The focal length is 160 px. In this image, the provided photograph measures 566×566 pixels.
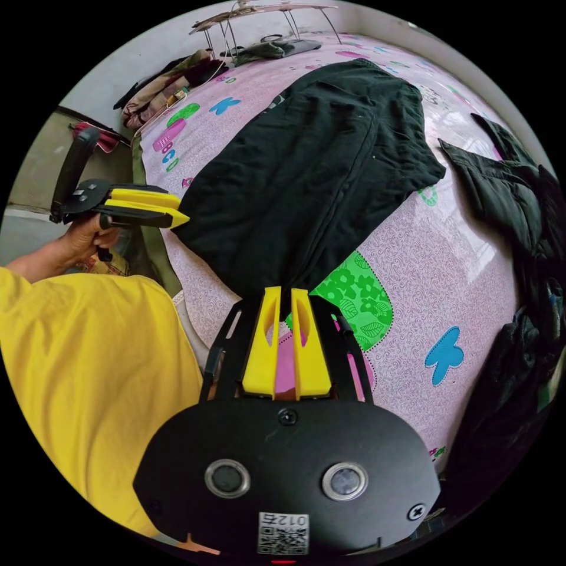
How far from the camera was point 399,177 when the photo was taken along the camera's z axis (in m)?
0.149

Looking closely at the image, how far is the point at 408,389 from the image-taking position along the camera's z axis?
0.533 feet

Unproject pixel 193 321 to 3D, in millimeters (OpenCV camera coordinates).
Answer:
(-132, 47, 217)

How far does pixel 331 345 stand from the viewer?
7.7 centimetres

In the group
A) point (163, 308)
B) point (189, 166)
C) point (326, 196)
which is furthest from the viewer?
point (189, 166)

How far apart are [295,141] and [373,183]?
0.125 metres

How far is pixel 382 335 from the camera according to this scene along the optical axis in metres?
0.170

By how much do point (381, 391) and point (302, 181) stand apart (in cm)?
28.1

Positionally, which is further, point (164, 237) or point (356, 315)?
point (164, 237)

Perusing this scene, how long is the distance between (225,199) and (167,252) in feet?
0.476

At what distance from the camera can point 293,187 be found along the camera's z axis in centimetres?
17.8

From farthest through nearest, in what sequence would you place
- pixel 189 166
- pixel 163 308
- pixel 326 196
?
pixel 189 166
pixel 163 308
pixel 326 196

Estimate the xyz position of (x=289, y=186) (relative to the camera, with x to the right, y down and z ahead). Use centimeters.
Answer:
(0.6, -12.4, 18.0)

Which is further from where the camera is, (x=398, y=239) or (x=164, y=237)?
(x=164, y=237)

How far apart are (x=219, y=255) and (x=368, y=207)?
0.188 metres

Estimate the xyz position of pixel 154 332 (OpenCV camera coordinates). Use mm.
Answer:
(-167, 56, 170)

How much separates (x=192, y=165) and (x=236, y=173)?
0.149m

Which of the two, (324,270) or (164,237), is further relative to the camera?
(164,237)

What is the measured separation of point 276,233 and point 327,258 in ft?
0.206

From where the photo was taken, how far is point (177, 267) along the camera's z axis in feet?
0.776

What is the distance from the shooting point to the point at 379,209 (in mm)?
157

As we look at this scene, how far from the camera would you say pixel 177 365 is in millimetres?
181

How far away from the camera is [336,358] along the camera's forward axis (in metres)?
0.070
